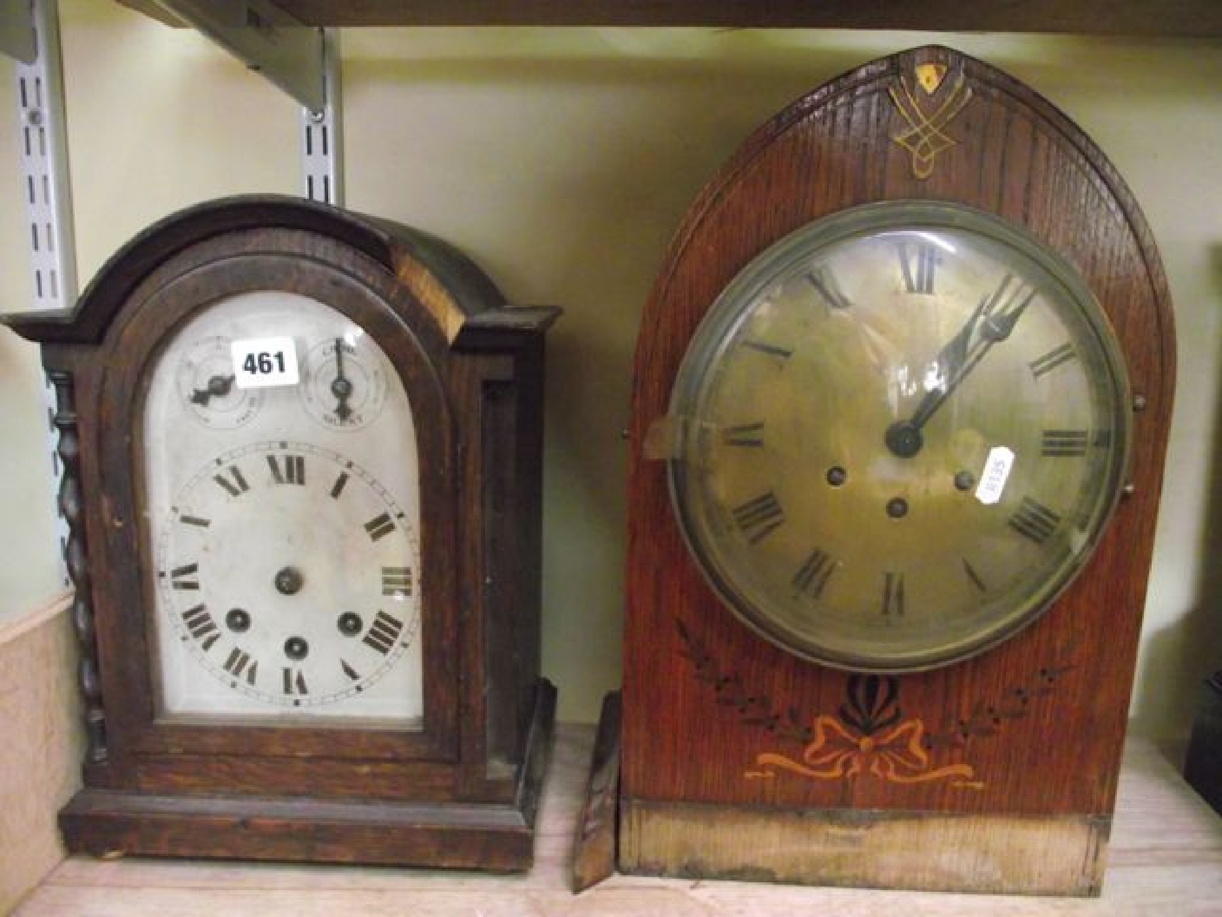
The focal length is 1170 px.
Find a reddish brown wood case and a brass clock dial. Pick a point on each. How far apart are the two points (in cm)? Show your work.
Reddish brown wood case: at (919, 732), depth ≈ 58.4 cm
Brass clock dial: at (897, 437), depth ≈ 54.1 cm
Difference across the image ≈ 14.8 cm
Depth difference = 58.4 − 54.1 = 4.3 cm
Straight-line distance = √(difference across the image² + depth difference²) = √(14.8² + 4.3²) = 15.4 cm
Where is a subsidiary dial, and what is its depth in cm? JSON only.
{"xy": [343, 383], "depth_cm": 57.7}
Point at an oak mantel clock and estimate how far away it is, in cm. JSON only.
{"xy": [895, 494], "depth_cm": 54.9}
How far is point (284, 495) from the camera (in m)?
0.59
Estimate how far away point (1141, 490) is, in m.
0.56
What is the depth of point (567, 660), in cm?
77.9
